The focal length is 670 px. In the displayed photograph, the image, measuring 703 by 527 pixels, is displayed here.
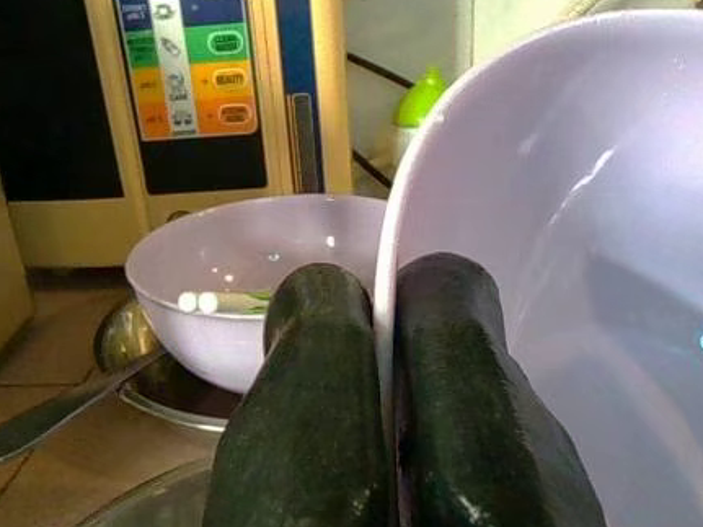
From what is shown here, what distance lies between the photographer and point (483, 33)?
49.6 cm

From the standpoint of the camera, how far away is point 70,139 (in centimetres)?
36.2

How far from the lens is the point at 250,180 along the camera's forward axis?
37.0 cm

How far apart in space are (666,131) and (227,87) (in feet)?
0.835

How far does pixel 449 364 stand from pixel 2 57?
364 millimetres

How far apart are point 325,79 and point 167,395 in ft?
0.611

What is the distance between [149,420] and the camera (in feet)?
0.913

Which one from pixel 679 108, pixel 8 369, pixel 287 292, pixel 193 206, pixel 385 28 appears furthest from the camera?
pixel 385 28

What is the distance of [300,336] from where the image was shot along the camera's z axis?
7.5cm

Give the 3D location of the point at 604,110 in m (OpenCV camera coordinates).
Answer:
(0.053, -0.032, 0.140)

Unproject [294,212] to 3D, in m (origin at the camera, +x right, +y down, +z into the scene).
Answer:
(-0.031, -0.027, 0.352)

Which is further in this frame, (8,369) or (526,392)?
(8,369)

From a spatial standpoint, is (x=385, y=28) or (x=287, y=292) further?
(x=385, y=28)

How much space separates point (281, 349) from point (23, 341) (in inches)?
12.73

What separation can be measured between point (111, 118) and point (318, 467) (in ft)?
1.111

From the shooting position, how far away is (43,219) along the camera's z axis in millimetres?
380

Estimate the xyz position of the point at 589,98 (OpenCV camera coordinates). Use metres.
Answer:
(0.049, -0.034, 0.137)

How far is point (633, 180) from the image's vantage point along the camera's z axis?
150mm

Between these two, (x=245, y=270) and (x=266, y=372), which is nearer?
(x=266, y=372)

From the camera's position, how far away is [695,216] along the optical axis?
0.498 ft

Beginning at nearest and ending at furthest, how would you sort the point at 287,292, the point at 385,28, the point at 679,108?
the point at 287,292 < the point at 679,108 < the point at 385,28

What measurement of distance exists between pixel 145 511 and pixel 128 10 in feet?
0.840

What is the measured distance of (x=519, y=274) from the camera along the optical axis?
0.483 feet
